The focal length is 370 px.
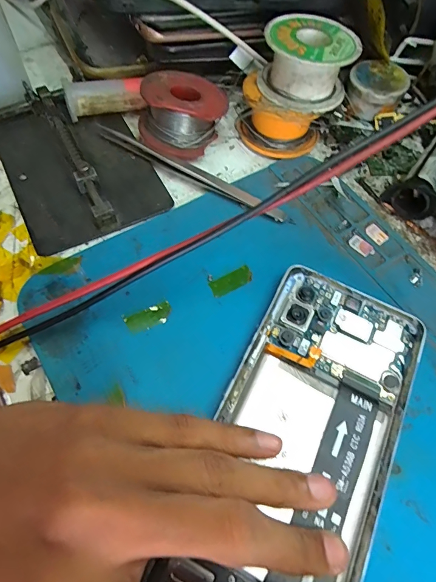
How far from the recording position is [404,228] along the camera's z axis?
22.0 centimetres

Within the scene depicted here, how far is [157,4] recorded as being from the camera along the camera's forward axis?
22.5cm

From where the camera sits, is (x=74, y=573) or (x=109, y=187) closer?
(x=74, y=573)

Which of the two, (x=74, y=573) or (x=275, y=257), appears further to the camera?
(x=275, y=257)

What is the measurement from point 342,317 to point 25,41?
0.989 feet

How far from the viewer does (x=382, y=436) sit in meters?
0.155

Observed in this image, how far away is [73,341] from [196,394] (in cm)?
6.3

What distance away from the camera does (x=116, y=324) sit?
0.583 feet

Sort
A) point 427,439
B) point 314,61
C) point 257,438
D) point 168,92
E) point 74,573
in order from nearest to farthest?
point 74,573 → point 257,438 → point 427,439 → point 314,61 → point 168,92

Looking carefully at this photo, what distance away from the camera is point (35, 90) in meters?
0.237

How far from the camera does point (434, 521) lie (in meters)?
0.150

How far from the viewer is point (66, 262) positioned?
193 mm

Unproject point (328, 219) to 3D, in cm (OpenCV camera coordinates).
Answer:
(6.5, -4.2, 21.8)

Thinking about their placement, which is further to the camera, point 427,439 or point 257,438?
point 427,439

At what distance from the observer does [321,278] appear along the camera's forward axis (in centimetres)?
19.0

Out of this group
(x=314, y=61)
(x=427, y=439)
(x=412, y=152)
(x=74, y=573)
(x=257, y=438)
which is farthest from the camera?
(x=412, y=152)

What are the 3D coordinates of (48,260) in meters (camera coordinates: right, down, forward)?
(-0.088, -0.016, 0.192)

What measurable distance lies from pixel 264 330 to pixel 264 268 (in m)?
0.040

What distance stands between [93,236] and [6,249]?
4.4 centimetres

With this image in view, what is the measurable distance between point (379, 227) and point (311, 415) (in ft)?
0.393

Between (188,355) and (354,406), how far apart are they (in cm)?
7.7

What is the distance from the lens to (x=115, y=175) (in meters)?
0.219

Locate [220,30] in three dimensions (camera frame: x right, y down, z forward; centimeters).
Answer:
(0.1, -16.5, 23.4)
